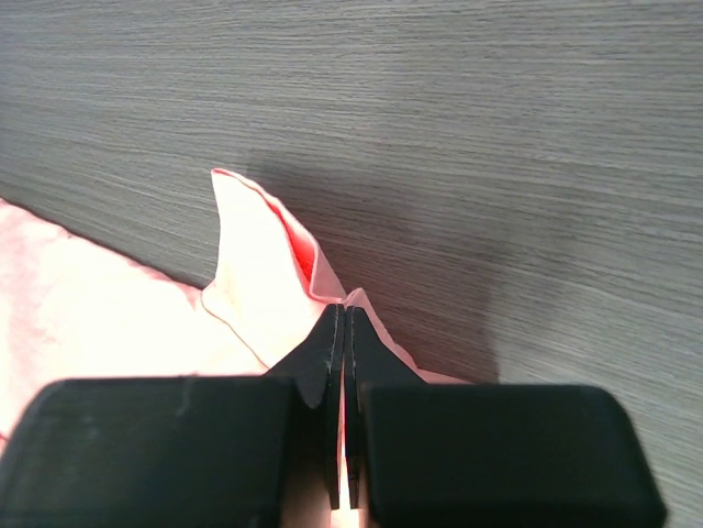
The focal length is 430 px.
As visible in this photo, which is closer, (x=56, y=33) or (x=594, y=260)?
(x=594, y=260)

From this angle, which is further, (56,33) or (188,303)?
(56,33)

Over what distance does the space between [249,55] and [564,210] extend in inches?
8.64

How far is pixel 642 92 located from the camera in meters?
0.186

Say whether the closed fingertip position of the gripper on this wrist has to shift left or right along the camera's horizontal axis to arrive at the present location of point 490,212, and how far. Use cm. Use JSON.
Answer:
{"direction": "right", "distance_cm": 7.2}

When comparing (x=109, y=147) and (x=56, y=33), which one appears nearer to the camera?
(x=109, y=147)

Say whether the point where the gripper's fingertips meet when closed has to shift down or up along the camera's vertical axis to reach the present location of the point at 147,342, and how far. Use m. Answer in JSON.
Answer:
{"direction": "down", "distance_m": 0.045}

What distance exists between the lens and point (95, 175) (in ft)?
1.206

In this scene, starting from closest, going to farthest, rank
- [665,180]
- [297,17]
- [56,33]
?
1. [665,180]
2. [297,17]
3. [56,33]

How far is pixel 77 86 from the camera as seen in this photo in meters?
0.374

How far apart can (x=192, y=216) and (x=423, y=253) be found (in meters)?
0.178

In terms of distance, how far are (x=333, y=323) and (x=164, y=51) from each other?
0.301 metres

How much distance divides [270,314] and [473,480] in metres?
0.244

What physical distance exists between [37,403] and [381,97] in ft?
0.777

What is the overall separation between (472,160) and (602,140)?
0.058 m

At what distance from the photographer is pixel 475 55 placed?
218mm

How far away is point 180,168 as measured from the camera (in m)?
0.319

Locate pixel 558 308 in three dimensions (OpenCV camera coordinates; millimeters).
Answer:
(98, 22, 204)

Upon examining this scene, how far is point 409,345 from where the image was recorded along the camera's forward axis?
0.240 metres

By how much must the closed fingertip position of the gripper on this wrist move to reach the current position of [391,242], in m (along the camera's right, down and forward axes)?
(0.024, -0.030, 0.093)

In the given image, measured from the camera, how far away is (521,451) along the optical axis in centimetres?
3.2

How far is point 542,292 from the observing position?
0.208 meters

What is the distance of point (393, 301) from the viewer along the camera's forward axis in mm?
243

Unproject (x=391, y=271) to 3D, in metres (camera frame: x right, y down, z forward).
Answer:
(0.022, 0.004, 0.243)

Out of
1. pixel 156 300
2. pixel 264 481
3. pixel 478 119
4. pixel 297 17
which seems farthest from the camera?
pixel 156 300

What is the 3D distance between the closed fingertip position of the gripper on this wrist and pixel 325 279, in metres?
0.075

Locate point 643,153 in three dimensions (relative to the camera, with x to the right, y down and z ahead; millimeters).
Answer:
(127, -48, 187)
